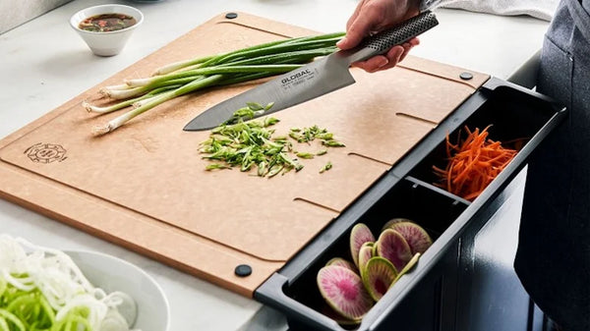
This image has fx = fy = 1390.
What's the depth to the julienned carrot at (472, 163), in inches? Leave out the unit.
62
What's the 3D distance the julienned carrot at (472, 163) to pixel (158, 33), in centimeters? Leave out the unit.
51
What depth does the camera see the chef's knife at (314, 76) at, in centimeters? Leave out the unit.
167
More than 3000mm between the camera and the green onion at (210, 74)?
no
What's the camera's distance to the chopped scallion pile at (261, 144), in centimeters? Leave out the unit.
158
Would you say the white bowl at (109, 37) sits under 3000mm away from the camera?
yes
